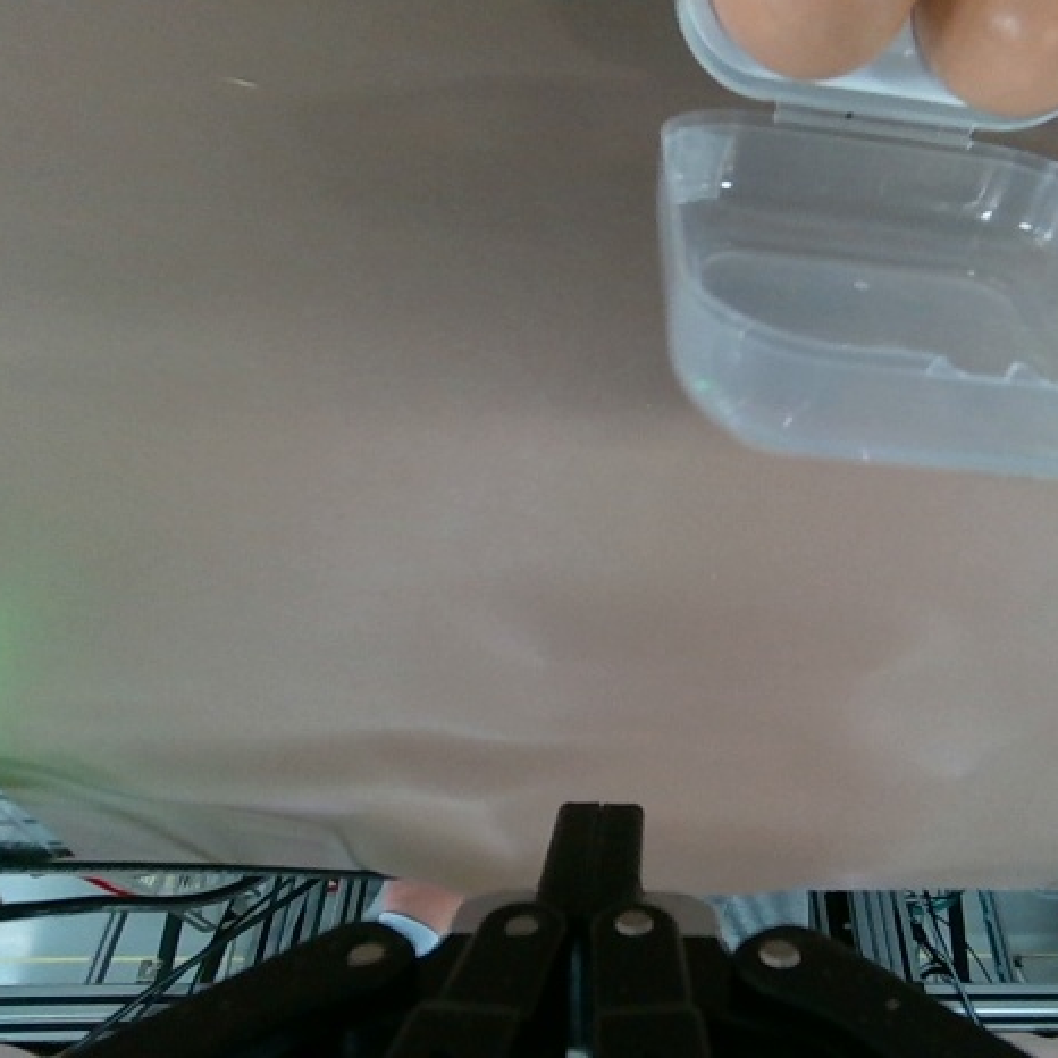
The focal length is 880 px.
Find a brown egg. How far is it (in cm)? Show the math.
Pixel: (811, 23)
Endpoints: (723, 23), (904, 23)
Size in pixels = 904 - 723 = 181 px
Actual size ≈ 3.6 cm
Distance from the camera = focal length · actual size / size in pixels = 880 · 3.6 / 181 = 17.5 cm
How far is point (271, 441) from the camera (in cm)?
31.9
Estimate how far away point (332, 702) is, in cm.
46.3
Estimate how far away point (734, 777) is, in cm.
55.1
